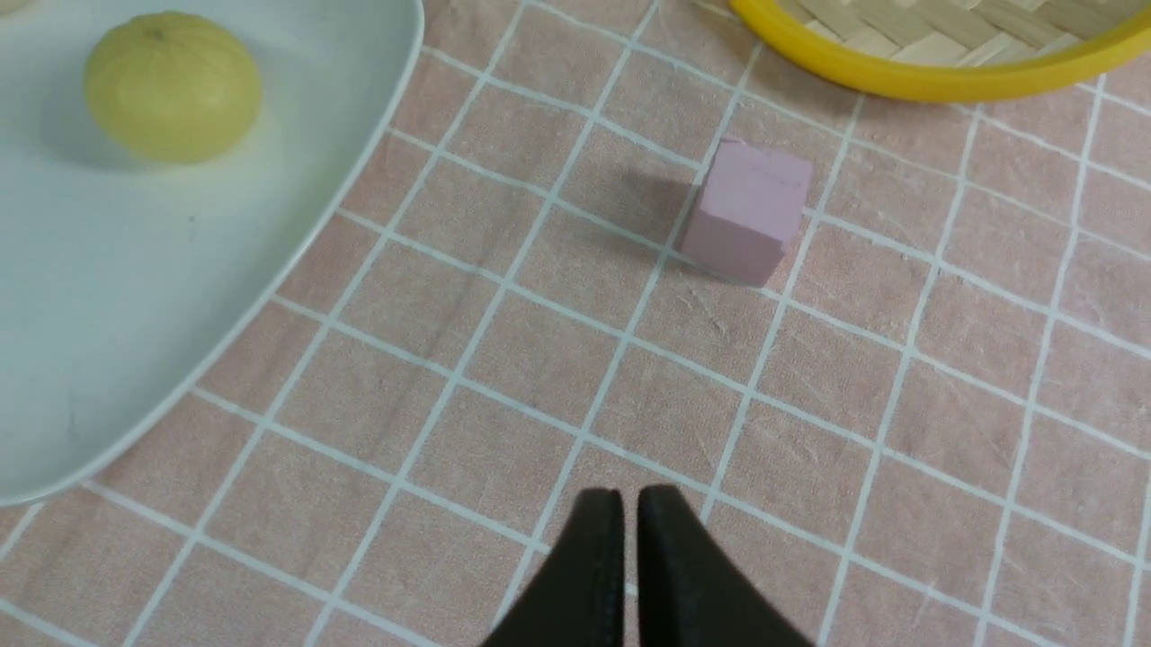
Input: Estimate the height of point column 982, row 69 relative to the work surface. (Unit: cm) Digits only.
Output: 3.0
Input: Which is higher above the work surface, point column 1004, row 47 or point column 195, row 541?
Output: point column 1004, row 47
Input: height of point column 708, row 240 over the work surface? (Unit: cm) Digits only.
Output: 1.8
